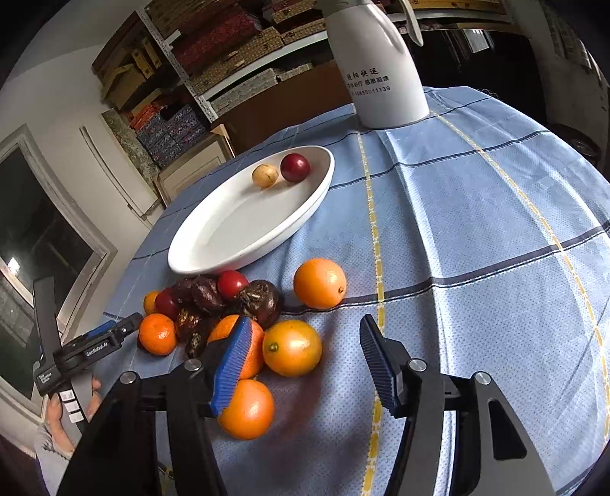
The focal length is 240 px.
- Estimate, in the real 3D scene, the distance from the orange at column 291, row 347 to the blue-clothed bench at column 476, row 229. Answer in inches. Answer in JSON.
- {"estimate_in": 6.4}
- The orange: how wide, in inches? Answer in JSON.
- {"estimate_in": 1.5}
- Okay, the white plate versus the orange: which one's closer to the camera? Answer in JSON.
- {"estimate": "orange"}
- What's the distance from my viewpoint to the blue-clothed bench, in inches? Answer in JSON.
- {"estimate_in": 5.9}
